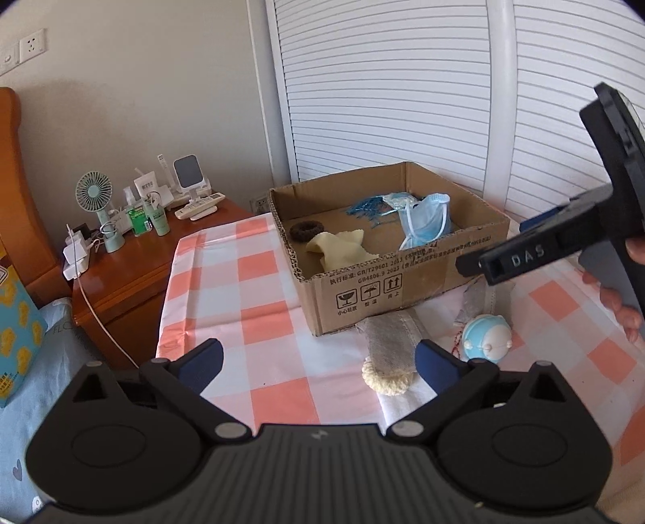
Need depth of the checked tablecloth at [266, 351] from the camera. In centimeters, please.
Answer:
29.6 centimetres.
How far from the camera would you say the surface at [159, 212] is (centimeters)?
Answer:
62.9 centimetres.
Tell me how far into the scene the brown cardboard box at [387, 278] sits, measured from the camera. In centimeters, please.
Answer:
28.0 centimetres.
